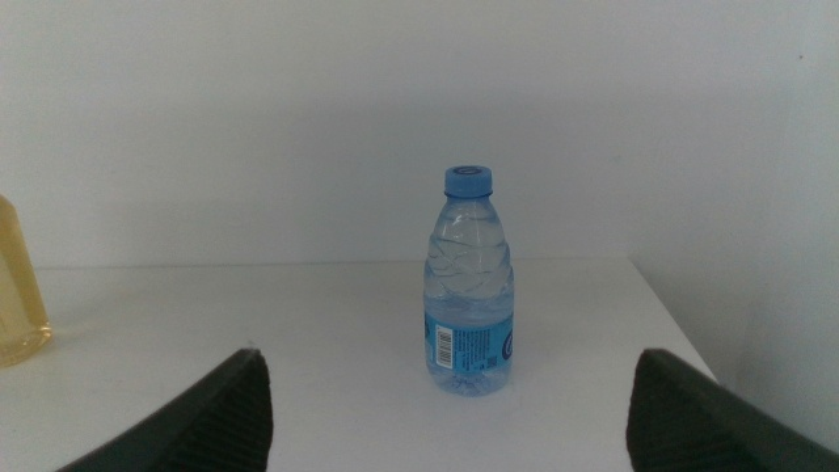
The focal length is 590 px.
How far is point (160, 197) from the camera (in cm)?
62.2
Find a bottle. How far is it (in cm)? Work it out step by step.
Position in the image: (467, 299)
Opposite edges: (468, 165), (468, 395)
Size in the image = 395 - 165 = 230 px
Physical size ≈ 16.2 cm
Distance from the camera = focal length × physical size / size in the image = 590 × 16.2 / 230 = 41.6 cm
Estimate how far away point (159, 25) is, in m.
0.553
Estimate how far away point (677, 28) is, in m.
0.541
